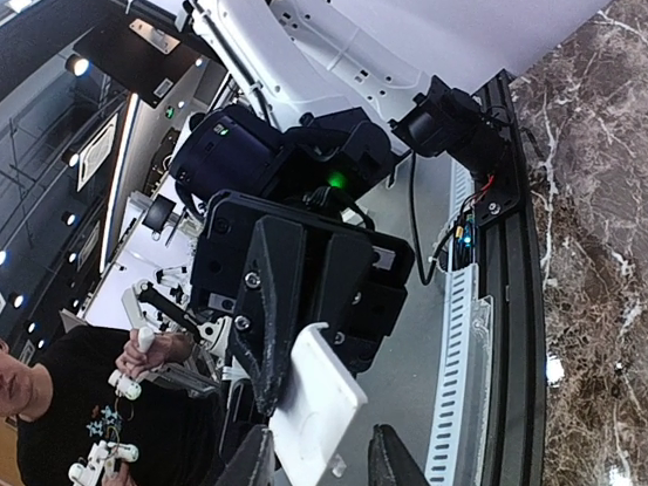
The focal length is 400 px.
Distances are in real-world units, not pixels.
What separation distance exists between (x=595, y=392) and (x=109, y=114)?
5.09 metres

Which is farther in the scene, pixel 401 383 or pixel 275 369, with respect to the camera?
pixel 401 383

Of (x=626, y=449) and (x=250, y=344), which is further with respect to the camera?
(x=626, y=449)

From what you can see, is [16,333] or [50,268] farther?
[50,268]

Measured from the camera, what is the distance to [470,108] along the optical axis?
418mm

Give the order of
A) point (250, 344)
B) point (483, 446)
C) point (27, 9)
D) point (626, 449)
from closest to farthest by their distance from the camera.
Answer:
point (250, 344) < point (626, 449) < point (483, 446) < point (27, 9)

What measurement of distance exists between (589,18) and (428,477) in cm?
63.3

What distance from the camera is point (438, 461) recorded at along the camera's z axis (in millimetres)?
325

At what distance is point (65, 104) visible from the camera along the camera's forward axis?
3567 mm

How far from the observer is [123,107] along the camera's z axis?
421.7 cm

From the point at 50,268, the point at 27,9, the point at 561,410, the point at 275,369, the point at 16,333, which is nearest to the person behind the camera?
the point at 275,369

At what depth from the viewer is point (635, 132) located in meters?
0.30

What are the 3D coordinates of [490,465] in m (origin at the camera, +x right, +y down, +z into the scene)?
(0.138, 0.185, 0.279)

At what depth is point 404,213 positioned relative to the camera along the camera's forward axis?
2.139 feet

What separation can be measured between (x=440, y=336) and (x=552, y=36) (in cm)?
47.8

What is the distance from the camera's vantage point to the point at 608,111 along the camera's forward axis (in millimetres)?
339

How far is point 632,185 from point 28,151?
4.63m

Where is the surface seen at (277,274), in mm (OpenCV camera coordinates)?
(-16, 11, 140)

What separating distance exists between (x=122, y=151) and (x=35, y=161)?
3.339 ft

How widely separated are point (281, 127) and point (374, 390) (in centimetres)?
34.0

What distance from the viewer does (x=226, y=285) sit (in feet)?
0.62

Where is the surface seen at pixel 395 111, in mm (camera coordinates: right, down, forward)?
(79, -145, 424)

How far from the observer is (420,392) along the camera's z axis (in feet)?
1.33
